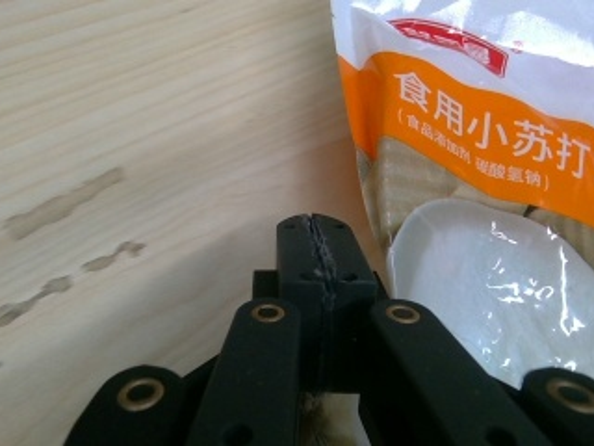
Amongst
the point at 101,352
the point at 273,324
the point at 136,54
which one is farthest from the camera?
the point at 136,54

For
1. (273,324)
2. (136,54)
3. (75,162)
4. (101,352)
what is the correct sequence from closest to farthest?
(273,324), (101,352), (75,162), (136,54)

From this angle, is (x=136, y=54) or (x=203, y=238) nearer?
(x=203, y=238)

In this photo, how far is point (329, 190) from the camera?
0.146 meters

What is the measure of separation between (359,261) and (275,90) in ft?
0.316

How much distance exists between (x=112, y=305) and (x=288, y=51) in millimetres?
121

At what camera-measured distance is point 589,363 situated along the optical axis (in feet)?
0.379

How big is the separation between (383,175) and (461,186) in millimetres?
35

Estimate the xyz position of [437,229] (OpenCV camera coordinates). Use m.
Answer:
(0.045, 0.002, 0.132)

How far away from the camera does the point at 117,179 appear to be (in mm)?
135

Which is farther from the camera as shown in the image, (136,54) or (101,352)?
(136,54)

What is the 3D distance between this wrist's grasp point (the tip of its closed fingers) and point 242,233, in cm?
3.1

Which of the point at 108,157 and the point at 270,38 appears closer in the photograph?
the point at 108,157

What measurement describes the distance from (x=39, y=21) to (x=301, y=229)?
0.140 metres

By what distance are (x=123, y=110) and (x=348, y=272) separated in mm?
109

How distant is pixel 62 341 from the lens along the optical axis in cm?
11.3

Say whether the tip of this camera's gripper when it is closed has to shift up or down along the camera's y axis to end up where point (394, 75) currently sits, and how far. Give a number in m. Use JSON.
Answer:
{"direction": "up", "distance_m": 0.058}

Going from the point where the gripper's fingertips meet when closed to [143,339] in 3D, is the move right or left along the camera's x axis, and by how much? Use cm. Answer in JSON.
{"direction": "left", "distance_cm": 4.9}

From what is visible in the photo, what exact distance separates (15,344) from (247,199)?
82mm

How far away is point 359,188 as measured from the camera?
0.478ft

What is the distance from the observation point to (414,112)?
0.447 feet

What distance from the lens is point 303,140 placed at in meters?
0.153

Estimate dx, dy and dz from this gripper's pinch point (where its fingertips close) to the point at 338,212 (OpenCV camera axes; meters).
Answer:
(0.010, -0.011, 0.022)

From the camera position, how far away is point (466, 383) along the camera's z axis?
0.057m

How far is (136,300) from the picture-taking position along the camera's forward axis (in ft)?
0.398

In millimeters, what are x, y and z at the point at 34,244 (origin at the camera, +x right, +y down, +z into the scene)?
(-83, 7, 122)

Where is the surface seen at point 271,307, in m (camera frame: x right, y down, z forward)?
(-0.005, 0.016, 0.075)
